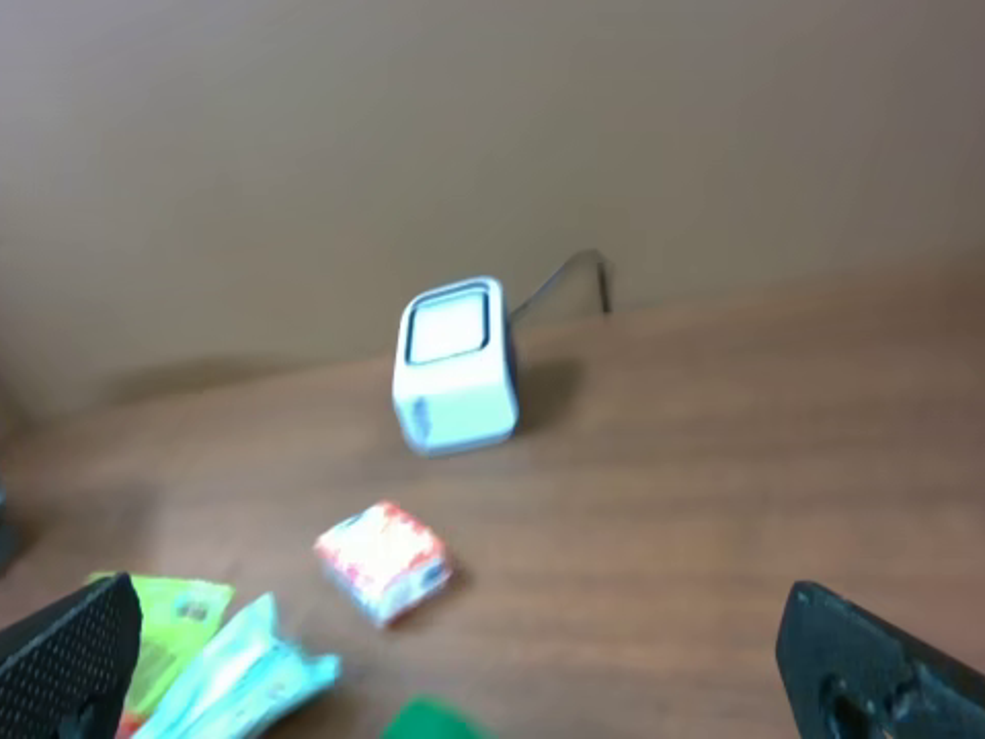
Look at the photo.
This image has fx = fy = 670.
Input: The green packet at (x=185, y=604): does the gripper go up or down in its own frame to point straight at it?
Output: Move the gripper down.
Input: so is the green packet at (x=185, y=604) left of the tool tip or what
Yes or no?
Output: Yes.
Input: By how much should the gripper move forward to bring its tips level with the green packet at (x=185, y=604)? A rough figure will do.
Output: The green packet at (x=185, y=604): 235 millimeters.
